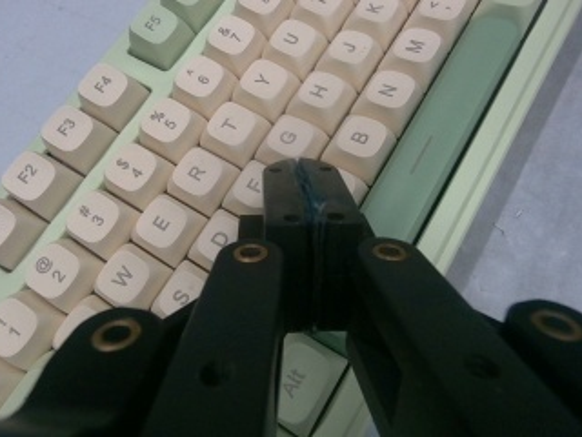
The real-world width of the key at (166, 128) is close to 0.017 meters.
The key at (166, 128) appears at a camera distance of 0.125 meters.
